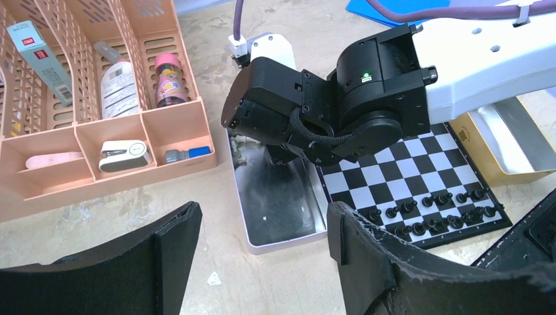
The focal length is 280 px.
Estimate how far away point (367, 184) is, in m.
0.437
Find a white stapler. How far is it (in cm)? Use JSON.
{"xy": [126, 153], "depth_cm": 38.3}
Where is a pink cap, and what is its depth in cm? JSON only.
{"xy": [164, 58], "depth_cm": 48.5}
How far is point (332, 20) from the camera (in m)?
0.651
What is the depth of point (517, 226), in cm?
43.9
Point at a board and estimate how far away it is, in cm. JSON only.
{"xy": [421, 168], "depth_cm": 45.9}
